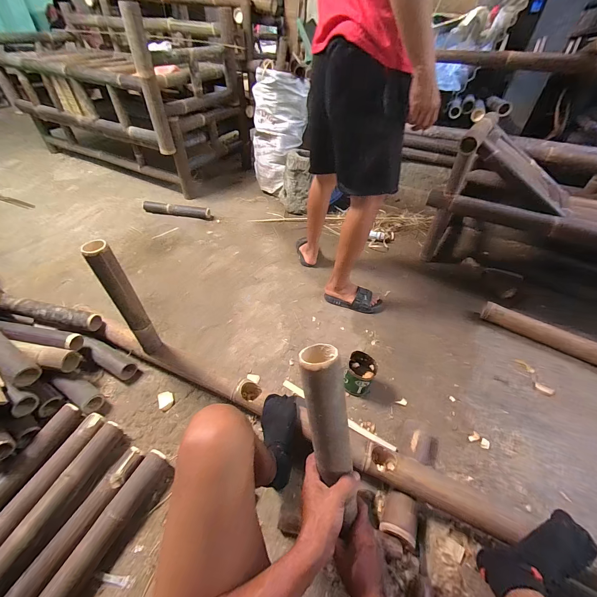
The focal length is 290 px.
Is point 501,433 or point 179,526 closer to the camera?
point 179,526

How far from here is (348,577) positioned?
0.460m

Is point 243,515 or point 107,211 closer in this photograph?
point 243,515

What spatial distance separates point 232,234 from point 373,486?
1414mm

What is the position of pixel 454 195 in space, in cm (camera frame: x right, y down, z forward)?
(72.5, -47.7, 133.9)

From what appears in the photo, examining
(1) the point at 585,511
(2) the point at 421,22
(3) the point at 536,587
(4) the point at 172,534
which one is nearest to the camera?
(4) the point at 172,534

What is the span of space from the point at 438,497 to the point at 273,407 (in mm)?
440

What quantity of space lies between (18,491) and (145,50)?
1.811 meters

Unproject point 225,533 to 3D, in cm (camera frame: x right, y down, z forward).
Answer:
(-9.5, 30.7, 37.6)

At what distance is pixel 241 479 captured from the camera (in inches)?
15.71

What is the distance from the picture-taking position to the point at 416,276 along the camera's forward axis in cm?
146.5

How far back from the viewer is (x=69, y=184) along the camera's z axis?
2.160 m

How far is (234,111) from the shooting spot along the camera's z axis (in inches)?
82.54

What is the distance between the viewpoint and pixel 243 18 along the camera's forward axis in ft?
5.864

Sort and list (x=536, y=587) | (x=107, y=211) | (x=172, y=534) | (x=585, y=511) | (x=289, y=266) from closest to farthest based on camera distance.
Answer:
(x=172, y=534) < (x=536, y=587) < (x=585, y=511) < (x=289, y=266) < (x=107, y=211)

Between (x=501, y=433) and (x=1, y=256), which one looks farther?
(x=1, y=256)

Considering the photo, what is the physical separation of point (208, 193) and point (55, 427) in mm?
1826

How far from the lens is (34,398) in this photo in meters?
0.816

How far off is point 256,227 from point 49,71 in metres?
1.607

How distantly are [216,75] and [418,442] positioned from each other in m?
2.275

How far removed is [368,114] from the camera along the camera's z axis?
0.820 meters

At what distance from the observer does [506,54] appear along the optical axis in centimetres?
144.1

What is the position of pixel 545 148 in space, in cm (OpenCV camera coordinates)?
(126.2, -76.6, 147.2)
